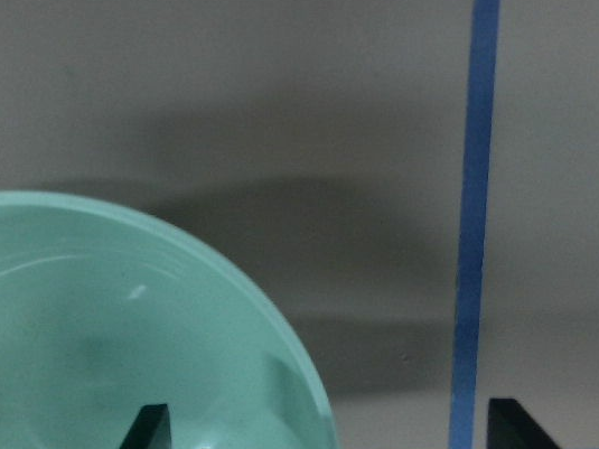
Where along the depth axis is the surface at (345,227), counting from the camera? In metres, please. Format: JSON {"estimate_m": 0.188}
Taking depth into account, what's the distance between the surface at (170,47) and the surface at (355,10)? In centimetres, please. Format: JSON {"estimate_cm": 6.4}
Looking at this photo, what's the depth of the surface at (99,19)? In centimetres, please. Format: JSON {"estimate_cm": 17.2}
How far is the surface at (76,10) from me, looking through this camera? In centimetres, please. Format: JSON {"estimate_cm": 17.2}
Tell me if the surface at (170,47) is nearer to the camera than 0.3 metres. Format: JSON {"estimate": true}
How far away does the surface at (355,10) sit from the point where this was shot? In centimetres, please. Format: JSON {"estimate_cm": 17.8}
